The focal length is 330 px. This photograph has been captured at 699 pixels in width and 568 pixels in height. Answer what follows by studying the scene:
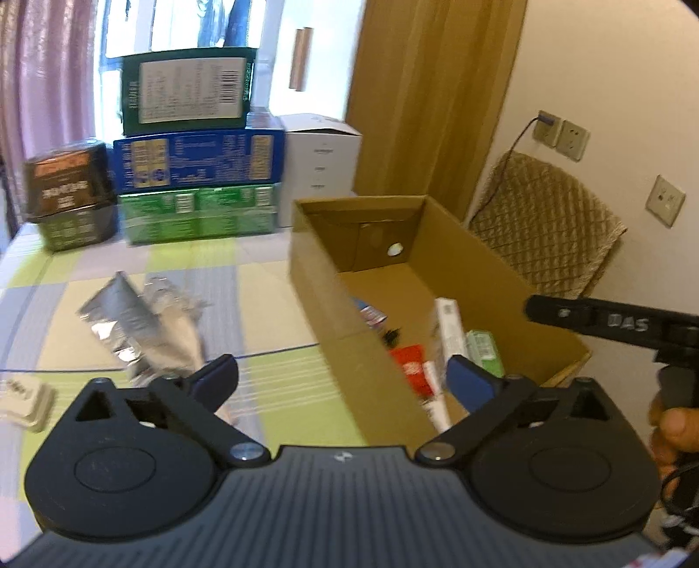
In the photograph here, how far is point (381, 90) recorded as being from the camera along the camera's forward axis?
666mm

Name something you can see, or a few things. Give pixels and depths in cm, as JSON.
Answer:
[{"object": "table", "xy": [244, 280], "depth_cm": 46.6}]

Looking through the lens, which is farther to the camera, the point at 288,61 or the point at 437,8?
the point at 288,61

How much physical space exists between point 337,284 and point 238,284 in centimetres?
21.8

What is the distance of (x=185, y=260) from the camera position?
0.477 metres

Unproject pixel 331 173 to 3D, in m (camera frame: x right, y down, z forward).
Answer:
(-0.021, -0.187, 0.558)

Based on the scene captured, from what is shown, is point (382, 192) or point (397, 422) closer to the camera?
point (397, 422)

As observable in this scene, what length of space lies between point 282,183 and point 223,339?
0.948 ft

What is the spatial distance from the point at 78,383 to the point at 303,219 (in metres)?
0.340

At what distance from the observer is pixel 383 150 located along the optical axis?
0.775 metres

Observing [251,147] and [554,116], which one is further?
[554,116]

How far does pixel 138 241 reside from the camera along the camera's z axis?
0.477 meters

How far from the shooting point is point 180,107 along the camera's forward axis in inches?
15.01

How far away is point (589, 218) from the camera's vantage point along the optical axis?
58.5cm

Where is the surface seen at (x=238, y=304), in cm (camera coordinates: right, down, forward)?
(-14.2, 3.5, 42.7)

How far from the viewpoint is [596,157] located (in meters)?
0.576

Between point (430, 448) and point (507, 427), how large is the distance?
2.6 cm

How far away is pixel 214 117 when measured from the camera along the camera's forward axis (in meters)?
0.411
